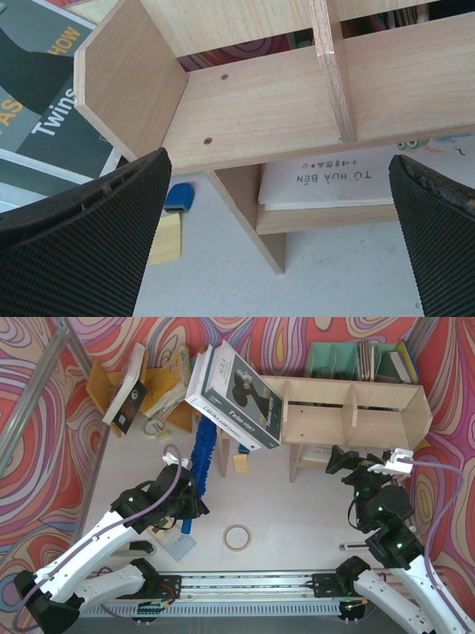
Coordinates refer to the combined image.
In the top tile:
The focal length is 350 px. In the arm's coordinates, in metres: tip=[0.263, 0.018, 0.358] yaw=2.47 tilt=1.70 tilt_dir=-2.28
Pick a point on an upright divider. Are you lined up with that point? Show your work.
Upright divider: at (330, 54)
Where the gripper would land if lowered straight down: (326, 266)
Error right in the picture ~ 0.027 m
Error up in the picture ~ 0.093 m
Picture right, in the arm's axes = (cos(yaw), sin(yaw)) = (cos(2.47), sin(2.47)) = (-0.783, 0.622)
Picture up, in the arm's axes = (-sin(yaw), cos(yaw)) = (-0.622, -0.783)
Move = error right * picture right + error up * picture up = 0.027 * (-0.783, 0.622) + 0.093 * (-0.622, -0.783) = (-0.079, -0.056) m
New position = tip + move = (0.263, 0.018) + (-0.079, -0.056) = (0.184, -0.038) m
Distance to move = sqrt((-0.079)**2 + (-0.056)**2) = 0.097 m
Lined up (within 0.02 m)? 0.097 >= 0.02, so no
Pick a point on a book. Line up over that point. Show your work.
Book: at (356, 177)
Where the gripper would land if lowered straight down: (326, 266)
Error right in the picture ~ 0.024 m
Error up in the picture ~ 0.143 m
Picture right, in the arm's axes = (cos(yaw), sin(yaw)) = (cos(2.47), sin(2.47)) = (-0.783, 0.622)
Picture up, in the arm's axes = (-sin(yaw), cos(yaw)) = (-0.622, -0.783)
Move = error right * picture right + error up * picture up = 0.024 * (-0.783, 0.622) + 0.143 * (-0.622, -0.783) = (-0.108, -0.097) m
New position = tip + move = (0.263, 0.018) + (-0.108, -0.097) = (0.155, -0.079) m
Distance to move = sqrt((-0.108)**2 + (-0.097)**2) = 0.145 m
Lined up to begin with (within 0.02 m)? 0.145 >= 0.02, so no
